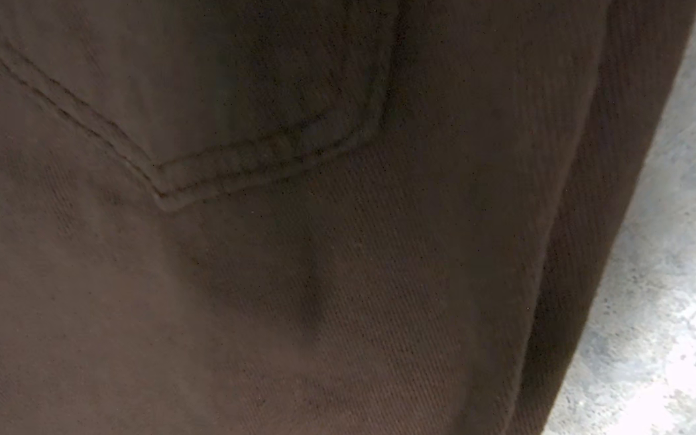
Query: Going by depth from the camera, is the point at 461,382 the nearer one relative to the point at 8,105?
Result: yes
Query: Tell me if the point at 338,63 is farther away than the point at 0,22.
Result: no
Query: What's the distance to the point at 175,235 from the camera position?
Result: 12.4 centimeters
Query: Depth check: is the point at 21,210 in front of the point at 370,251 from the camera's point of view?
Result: no
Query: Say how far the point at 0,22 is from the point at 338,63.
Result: 8.7 centimeters
